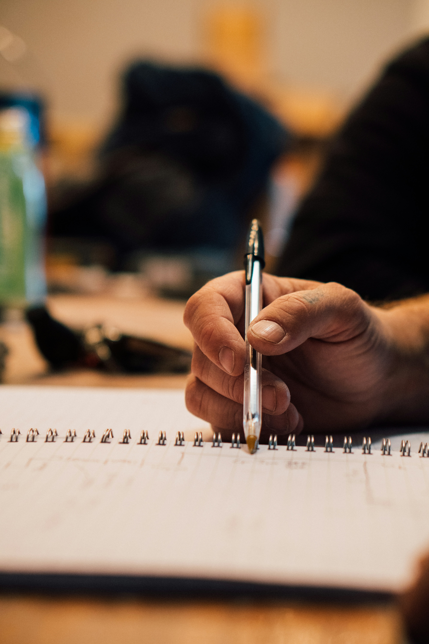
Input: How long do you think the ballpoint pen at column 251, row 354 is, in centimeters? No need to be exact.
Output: Approx. 14 cm.
